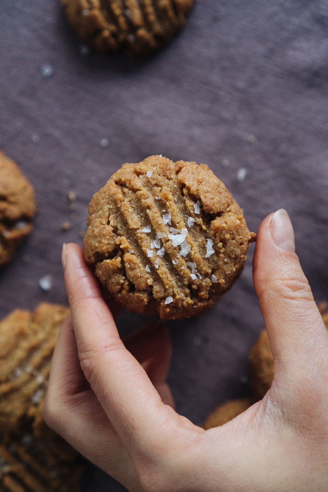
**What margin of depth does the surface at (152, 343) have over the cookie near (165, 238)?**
The difference in camera distance, the surface at (152, 343) minus the cookie near (165, 238), is 0.064 meters.

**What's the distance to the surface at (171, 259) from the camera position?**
The z-distance from the camera to the surface at (171, 259) is 0.156 meters.

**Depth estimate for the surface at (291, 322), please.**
The surface at (291, 322) lies at roughly 0.157 meters from the camera.

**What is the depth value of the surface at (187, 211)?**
From the look of it, the surface at (187, 211) is 0.159 meters from the camera.

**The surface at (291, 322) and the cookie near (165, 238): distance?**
The segment joining the surface at (291, 322) and the cookie near (165, 238) has a length of 0.052 meters.

